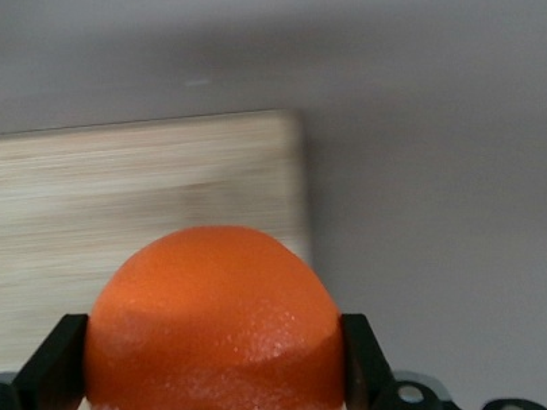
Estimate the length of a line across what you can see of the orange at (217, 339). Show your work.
Real size ≈ 6.9 cm
Edges: (85, 339), (342, 339)
Size in pixels = 342 − 85 = 257 px
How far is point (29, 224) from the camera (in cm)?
30.0
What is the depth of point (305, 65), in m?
0.285
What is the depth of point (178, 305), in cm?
13.2
